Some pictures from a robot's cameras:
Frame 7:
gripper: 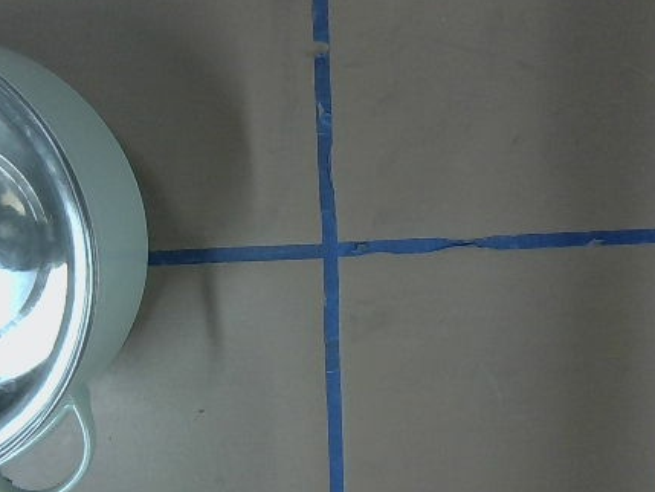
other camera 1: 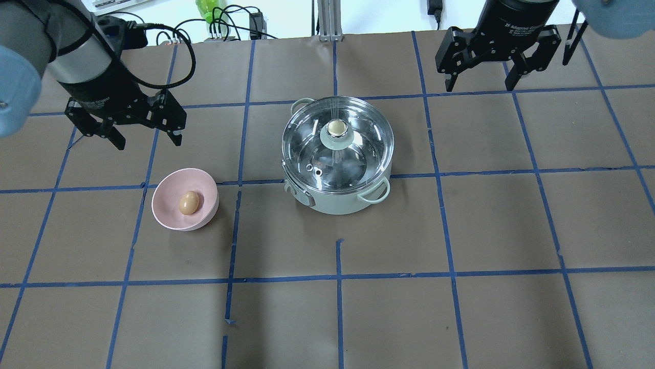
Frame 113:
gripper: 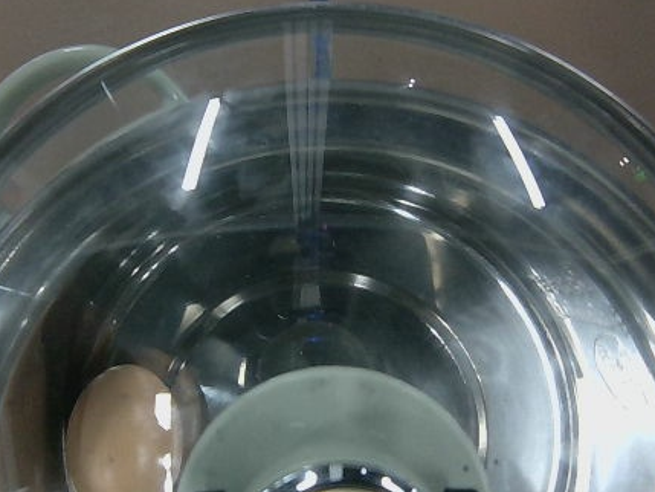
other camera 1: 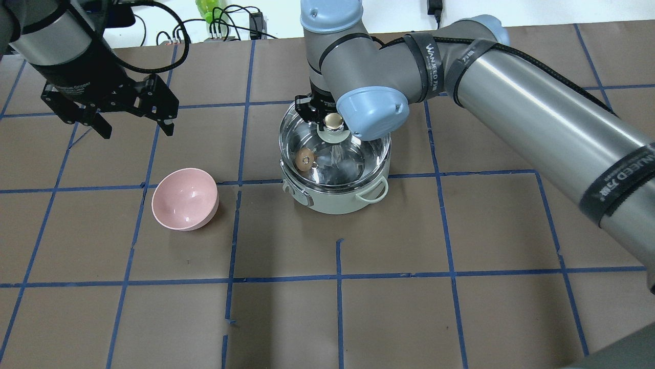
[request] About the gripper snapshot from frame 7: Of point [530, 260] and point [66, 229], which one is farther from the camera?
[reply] Of the two, point [66, 229] and point [530, 260], the farther is point [530, 260].
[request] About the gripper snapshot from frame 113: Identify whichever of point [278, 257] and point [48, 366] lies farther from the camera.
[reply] In terms of distance to the camera, between point [278, 257] and point [48, 366] the larger belongs to point [278, 257].
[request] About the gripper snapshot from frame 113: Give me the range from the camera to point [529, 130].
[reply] From the lens, point [529, 130] is about 20.6 centimetres away.
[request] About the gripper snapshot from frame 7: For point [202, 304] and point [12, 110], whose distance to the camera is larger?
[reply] When point [202, 304] and point [12, 110] are compared by camera distance, the farther is point [202, 304].
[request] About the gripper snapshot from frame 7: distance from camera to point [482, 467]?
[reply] Looking through the camera, point [482, 467] is about 50.0 centimetres away.
